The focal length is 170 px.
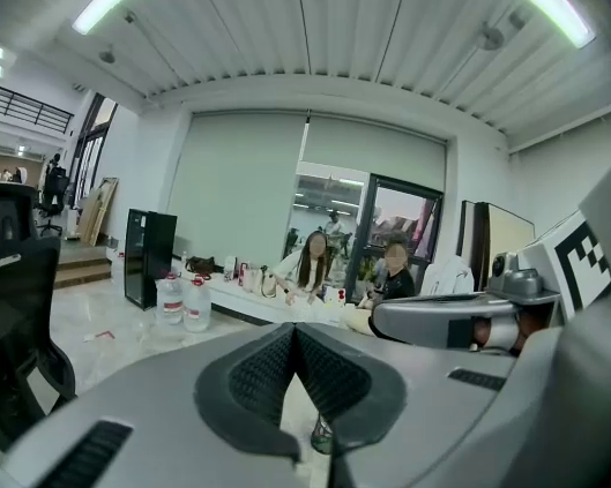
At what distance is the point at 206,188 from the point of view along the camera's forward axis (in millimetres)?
2092

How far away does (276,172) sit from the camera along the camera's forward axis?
6.668 feet

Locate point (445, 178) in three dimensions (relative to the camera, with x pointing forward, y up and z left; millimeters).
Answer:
(1902, 849, -1863)

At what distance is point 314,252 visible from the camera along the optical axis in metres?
1.80

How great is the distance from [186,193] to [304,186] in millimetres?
1682

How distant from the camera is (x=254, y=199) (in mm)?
2069

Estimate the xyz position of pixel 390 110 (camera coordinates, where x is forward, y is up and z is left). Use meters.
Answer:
(1.610, 1.532, -1.014)

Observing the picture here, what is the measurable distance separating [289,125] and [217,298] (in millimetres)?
2407

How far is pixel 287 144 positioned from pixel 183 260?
2041mm

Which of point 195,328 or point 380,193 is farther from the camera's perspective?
point 380,193

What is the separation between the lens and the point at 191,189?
2.10 m

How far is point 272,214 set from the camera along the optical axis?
2073 mm

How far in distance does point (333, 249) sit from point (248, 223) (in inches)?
43.32

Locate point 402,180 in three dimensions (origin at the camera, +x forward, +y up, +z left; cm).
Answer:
(197.4, 78.4, -122.4)

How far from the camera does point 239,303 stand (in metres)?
1.96

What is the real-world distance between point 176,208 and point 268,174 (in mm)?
1476

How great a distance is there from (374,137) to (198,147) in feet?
8.03

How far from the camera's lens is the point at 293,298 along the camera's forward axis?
1707mm

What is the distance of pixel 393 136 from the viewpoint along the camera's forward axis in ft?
6.29

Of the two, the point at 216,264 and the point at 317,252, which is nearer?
the point at 317,252

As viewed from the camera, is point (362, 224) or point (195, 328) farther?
point (362, 224)
